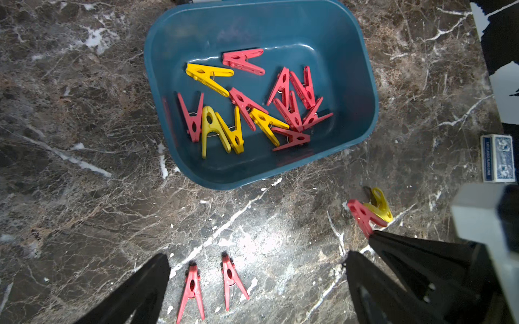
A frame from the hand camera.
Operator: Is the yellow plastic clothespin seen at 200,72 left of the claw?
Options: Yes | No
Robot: Yes
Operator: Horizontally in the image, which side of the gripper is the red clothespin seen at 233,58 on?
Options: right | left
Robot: left
